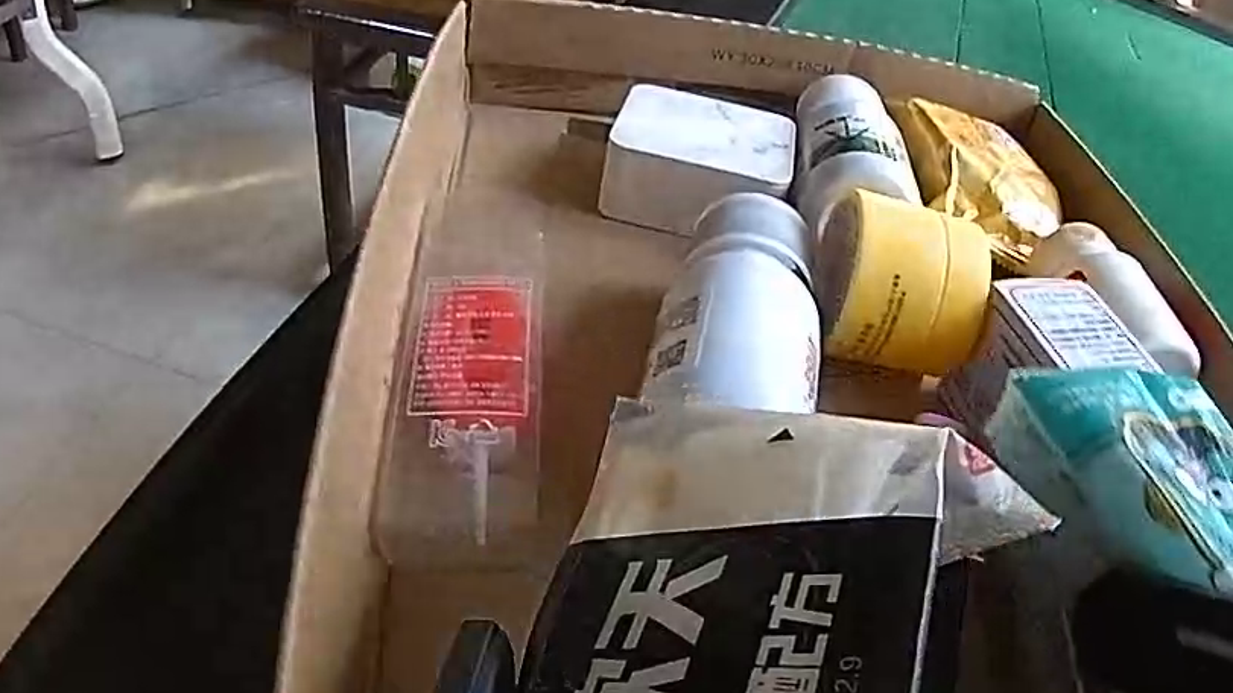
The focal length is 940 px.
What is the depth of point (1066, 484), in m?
0.14
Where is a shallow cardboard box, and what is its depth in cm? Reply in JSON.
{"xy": [516, 101], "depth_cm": 28.9}
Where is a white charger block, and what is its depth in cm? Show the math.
Location: (675, 149)
Opposite edges: (608, 146), (788, 185)
Apparent size = √((788 − 608)² + (185 − 146)²) = 184 px
Real size ≈ 4.8 cm
Depth = focal length × real size ÷ apparent size = 940 × 4.8 ÷ 184 = 24.5 cm
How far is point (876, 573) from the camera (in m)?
0.10
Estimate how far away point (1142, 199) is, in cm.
33.6
